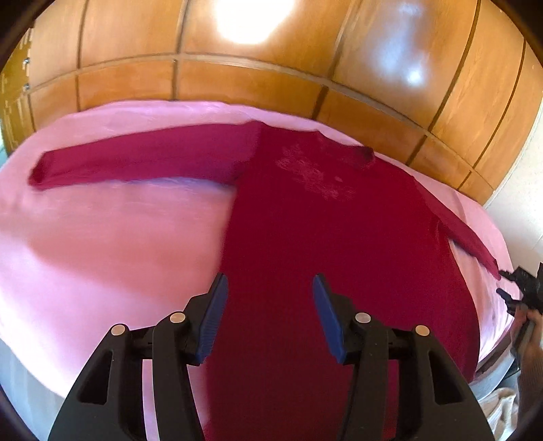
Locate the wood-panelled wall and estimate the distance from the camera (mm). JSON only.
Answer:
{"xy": [238, 81], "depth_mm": 434}

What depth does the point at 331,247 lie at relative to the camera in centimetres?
22.8

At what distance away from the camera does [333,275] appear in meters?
0.20

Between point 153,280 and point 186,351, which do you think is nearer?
point 186,351

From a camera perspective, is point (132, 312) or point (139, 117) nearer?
point (132, 312)

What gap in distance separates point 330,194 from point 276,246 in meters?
0.13

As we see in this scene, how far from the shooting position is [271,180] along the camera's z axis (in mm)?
273

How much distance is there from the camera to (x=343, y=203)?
0.28 meters

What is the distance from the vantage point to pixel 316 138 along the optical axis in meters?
0.38

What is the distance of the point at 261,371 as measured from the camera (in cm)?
13.2

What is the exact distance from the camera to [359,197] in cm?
29.8

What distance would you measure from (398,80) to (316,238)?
0.53m

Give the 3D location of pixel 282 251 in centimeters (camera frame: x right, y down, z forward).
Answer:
(1.0, 2.8, 20.9)

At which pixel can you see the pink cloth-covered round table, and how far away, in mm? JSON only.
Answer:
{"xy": [102, 244], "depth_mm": 166}

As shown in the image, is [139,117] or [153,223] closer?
[153,223]

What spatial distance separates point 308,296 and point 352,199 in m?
0.17

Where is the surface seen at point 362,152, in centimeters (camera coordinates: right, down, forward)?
(19.6, -15.4, 40.8)

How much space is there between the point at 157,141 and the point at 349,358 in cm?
34.8

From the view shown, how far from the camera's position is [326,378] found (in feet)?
0.45
